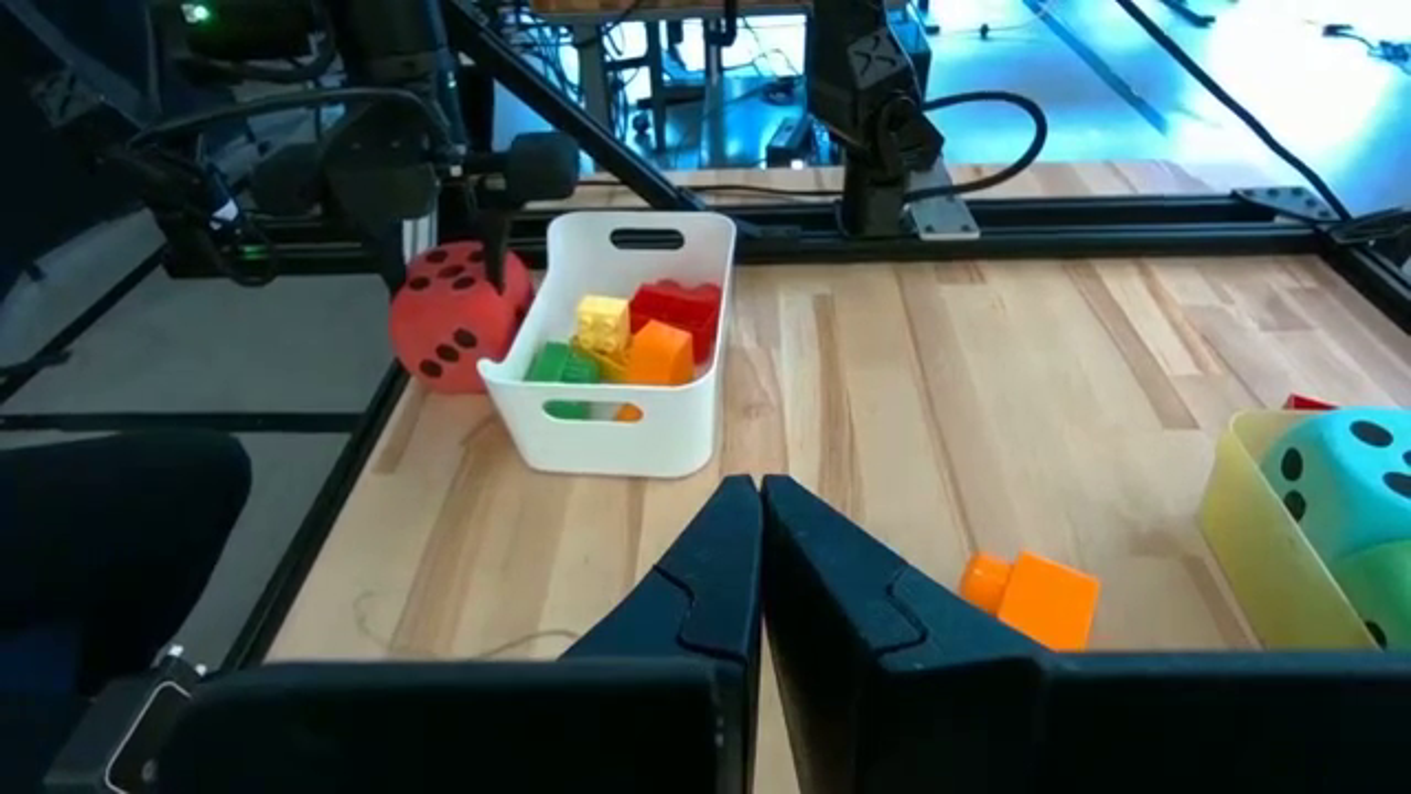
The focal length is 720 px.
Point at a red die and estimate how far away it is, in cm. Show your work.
Position in the image: (457, 320)
Opposite edges: (402, 287), (511, 341)
Apparent size = sqrt((511 - 402)^2 + (341 - 287)^2) = 122 px
Physical size: about 7.9 cm
Depth = focal length * physical size / apparent size = 720 * 7.9 / 122 = 46.6 cm
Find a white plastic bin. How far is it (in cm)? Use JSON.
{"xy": [658, 444], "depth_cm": 41.8}
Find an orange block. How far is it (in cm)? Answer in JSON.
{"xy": [1037, 594], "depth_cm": 33.5}
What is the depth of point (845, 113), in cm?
52.6
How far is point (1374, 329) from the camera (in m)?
0.51
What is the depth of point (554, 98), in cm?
54.4
